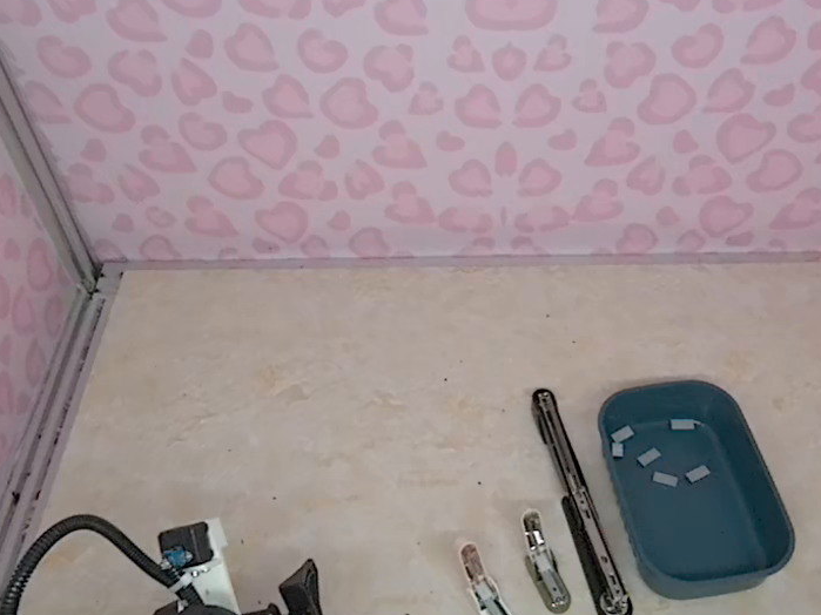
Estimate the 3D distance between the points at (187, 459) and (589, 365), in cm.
50.5
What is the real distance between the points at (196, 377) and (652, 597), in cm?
61.5
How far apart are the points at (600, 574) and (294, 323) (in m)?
0.52
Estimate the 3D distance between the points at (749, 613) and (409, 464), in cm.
40.2
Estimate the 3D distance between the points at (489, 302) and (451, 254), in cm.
10.9
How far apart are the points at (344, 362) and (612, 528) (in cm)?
39.8
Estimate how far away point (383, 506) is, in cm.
99.6
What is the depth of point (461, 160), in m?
1.14
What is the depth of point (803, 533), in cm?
95.0
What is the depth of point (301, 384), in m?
1.10
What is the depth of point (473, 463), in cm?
102.5
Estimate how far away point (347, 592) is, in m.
0.93
